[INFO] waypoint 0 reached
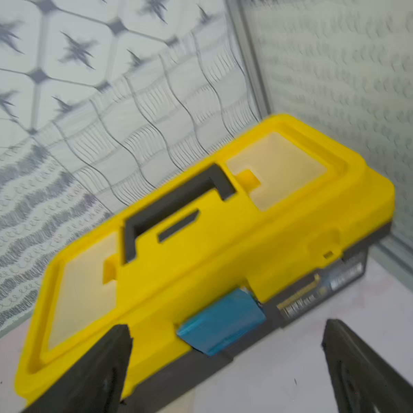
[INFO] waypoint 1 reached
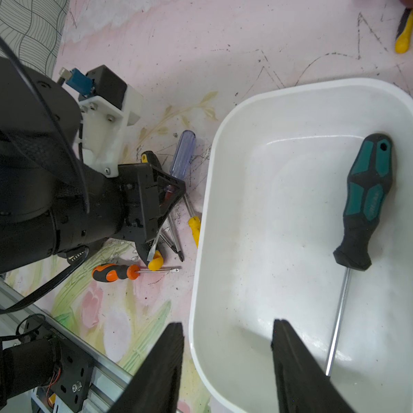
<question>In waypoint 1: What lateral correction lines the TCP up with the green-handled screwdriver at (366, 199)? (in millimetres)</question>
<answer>114 mm right</answer>
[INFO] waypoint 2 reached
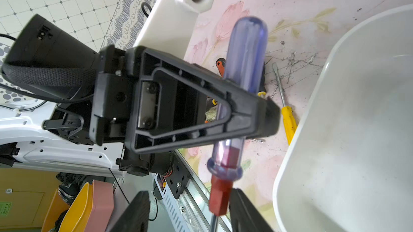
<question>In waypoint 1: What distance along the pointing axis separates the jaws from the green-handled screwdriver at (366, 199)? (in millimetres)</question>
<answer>108 mm</answer>
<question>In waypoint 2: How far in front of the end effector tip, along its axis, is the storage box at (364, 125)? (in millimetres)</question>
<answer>107 mm</answer>
